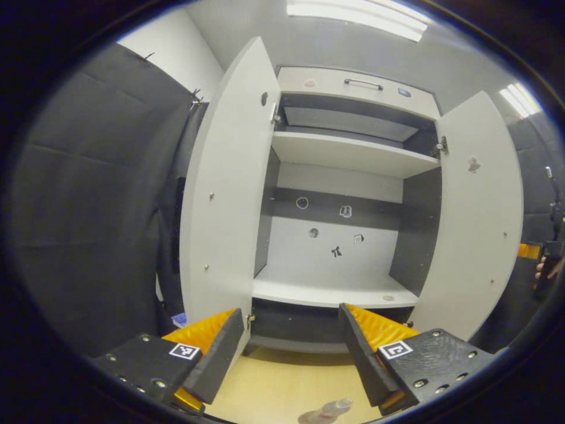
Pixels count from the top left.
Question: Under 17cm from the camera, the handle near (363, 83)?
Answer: No.

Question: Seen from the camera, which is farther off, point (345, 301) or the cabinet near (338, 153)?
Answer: The cabinet near (338, 153).

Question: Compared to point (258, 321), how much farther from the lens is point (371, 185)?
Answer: 10.5cm.

